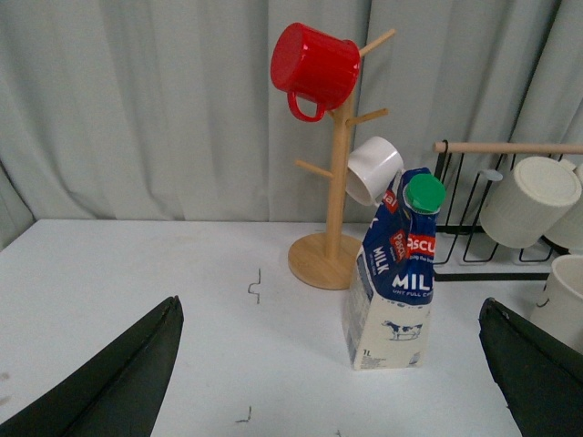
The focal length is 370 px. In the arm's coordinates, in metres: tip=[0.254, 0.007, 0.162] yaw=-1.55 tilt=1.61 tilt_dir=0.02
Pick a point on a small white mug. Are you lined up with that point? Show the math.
Small white mug: pixel (375, 163)
Spot straight below the gripper: below the picture
Error right in the picture: about 0.099 m
Error up in the picture: about 0.354 m
Picture right, in the arm's axes = (cos(yaw), sin(yaw)) = (cos(-1.55), sin(-1.55)) = (0.021, -1.000)
Picture up, in the arm's axes = (-sin(yaw), cos(yaw)) = (1.000, 0.021)
Move = error right * picture right + error up * picture up = 0.099 * (0.021, -1.000) + 0.354 * (1.000, 0.021) = (0.356, -0.092) m
New position = tip + move = (0.254, 0.007) + (0.356, -0.092) = (0.610, -0.085) m
Distance to move = sqrt(0.356^2 + (-0.092)^2) = 0.368 m
Lined up (within 0.02 m)? 0.368 >= 0.02, so no
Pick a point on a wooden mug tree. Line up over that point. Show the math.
Wooden mug tree: pixel (321, 259)
Spot straight below the gripper: below the picture
Error right in the picture: about 0.042 m
Error up in the picture: about 0.353 m
Picture right, in the arm's axes = (cos(yaw), sin(yaw)) = (cos(-1.55), sin(-1.55)) = (0.021, -1.000)
Picture up, in the arm's axes = (-sin(yaw), cos(yaw)) = (1.000, 0.021)
Move = error right * picture right + error up * picture up = 0.042 * (0.021, -1.000) + 0.353 * (1.000, 0.021) = (0.354, -0.035) m
New position = tip + move = (0.254, 0.007) + (0.354, -0.035) = (0.608, -0.028) m
Distance to move = sqrt(0.354^2 + (-0.035)^2) = 0.356 m
Lined up already (within 0.02 m)? 0.356 >= 0.02, so no
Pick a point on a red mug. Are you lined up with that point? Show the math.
Red mug: pixel (314, 64)
Spot straight below the gripper: below the picture
Error right in the picture: about 0.012 m
Error up in the picture: about 0.293 m
Picture right, in the arm's axes = (cos(yaw), sin(yaw)) = (cos(-1.55), sin(-1.55)) = (0.021, -1.000)
Picture up, in the arm's axes = (-sin(yaw), cos(yaw)) = (1.000, 0.021)
Move = error right * picture right + error up * picture up = 0.012 * (0.021, -1.000) + 0.293 * (1.000, 0.021) = (0.293, -0.006) m
New position = tip + move = (0.254, 0.007) + (0.293, -0.006) = (0.547, 0.001) m
Distance to move = sqrt(0.293^2 + (-0.006)^2) = 0.293 m
Lined up (within 0.02 m)? 0.293 >= 0.02, so no
